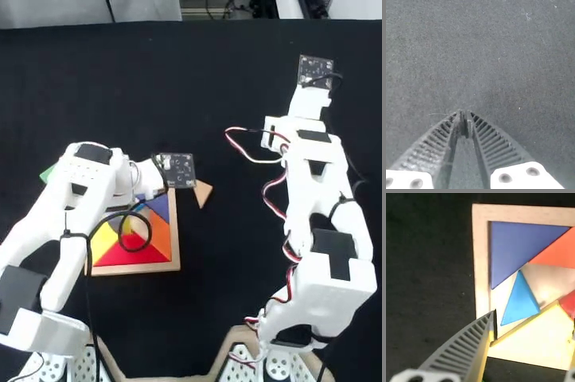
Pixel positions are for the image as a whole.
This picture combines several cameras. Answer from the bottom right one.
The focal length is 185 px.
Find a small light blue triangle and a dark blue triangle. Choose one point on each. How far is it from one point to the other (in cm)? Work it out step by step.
Small light blue triangle: pixel (520, 301), depth ≈ 13.7 cm
Dark blue triangle: pixel (518, 246), depth ≈ 12.4 cm
Difference across the image ≈ 3.8 cm
Depth difference = 13.7 − 12.4 = 1.3 cm
Total distance = √(difference across the image² + depth difference²) = √(3.8² + 1.3²) = 4.0 cm
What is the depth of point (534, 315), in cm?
14.5
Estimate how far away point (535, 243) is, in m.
0.122
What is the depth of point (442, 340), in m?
0.175
